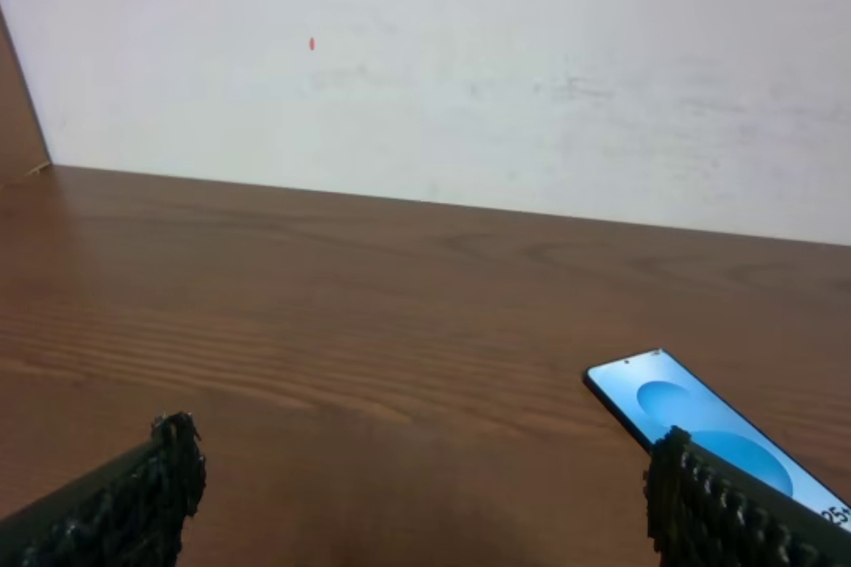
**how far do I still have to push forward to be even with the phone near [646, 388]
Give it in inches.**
Around 8.2 inches.

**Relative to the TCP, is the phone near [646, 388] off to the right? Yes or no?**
Yes.

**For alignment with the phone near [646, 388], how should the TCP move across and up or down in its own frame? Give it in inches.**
Right: 5.9 inches, down: 5.6 inches.

